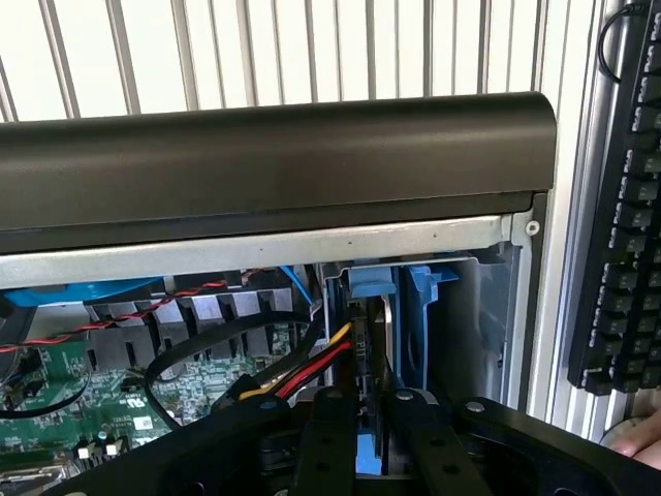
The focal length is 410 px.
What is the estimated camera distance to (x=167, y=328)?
217 millimetres

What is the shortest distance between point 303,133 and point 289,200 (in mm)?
21

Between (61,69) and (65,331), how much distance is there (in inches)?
7.30

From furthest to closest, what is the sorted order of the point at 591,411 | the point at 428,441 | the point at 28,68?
the point at 591,411 > the point at 28,68 > the point at 428,441

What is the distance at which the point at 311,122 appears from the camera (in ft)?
0.403

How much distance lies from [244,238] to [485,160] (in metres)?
0.080

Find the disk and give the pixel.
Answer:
(369,357)

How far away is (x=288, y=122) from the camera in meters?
0.123

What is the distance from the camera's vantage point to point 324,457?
0.079m

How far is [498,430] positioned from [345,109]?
0.098 metres

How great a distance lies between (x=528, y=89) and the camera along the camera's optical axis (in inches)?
11.63

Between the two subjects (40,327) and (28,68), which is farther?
(40,327)

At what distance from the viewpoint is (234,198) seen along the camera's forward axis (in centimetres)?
12.4

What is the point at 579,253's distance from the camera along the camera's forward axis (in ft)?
1.101

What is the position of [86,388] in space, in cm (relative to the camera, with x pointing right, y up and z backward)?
(-18.0, -10.0, -29.6)

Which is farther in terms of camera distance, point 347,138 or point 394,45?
point 394,45

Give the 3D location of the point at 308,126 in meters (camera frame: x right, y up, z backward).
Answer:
(-0.007, 0.038, -0.123)

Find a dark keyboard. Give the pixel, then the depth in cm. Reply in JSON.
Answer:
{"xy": [625, 207], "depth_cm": 29.5}

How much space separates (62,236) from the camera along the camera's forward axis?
124mm
